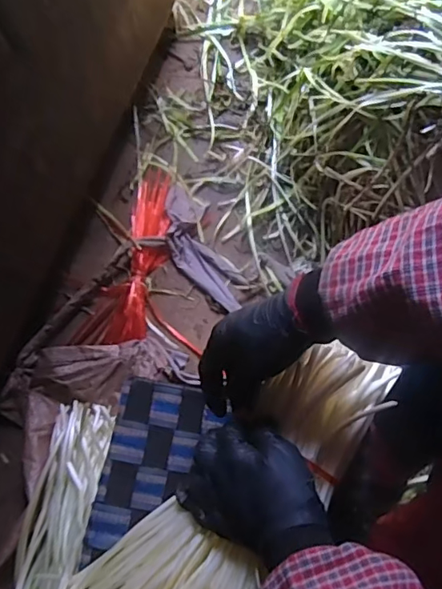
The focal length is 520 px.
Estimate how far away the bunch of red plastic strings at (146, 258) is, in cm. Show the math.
Opposite edges: (164, 170), (90, 344)
Real size ≈ 28.0 cm
Size in pixels = √((164 - 90)² + (344 - 170)²) = 189 px
Depth = focal length × real size / size in pixels = 520 × 28.0 / 189 = 77.0 cm
